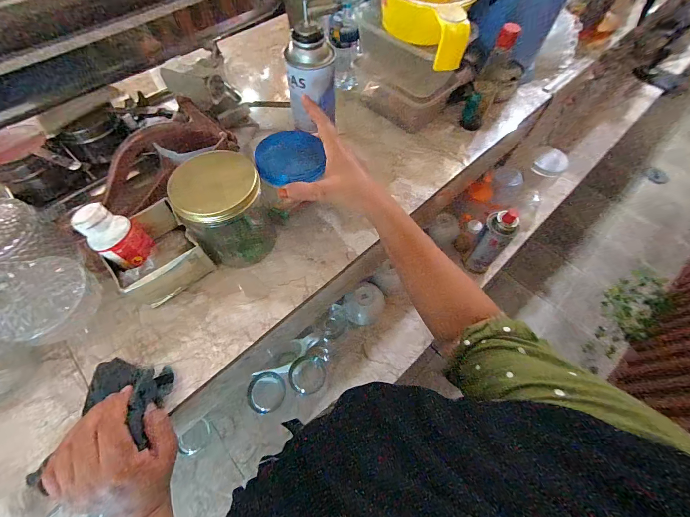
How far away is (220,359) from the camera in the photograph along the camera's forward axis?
0.369m

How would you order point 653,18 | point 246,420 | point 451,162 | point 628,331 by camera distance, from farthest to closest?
point 628,331, point 653,18, point 246,420, point 451,162

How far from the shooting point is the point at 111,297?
15.23 inches

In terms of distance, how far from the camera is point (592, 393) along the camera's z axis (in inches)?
8.89

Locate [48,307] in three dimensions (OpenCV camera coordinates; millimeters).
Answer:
(-310, 51, 328)

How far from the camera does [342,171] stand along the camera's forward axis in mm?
375

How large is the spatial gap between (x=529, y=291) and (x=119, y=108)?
170.7cm

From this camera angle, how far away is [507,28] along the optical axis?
45.6cm

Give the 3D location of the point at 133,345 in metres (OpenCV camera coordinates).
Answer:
(-0.252, 0.103, 0.373)

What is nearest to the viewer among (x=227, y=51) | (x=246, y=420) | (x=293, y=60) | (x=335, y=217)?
(x=293, y=60)

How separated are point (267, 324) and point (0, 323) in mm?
256

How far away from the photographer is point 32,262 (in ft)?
1.149

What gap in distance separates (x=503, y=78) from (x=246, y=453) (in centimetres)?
85.5

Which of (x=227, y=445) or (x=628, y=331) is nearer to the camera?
(x=227, y=445)

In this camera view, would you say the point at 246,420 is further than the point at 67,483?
Yes

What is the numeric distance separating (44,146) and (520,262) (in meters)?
1.701

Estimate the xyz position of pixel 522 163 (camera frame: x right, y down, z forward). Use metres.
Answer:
(0.491, -0.263, 0.857)

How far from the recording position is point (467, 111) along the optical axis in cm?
55.2

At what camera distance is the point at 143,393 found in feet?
1.060

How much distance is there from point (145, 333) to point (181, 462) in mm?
319

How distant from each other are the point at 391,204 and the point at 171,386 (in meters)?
0.329

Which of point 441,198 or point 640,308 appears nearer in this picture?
point 441,198

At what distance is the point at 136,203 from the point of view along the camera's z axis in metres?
0.408
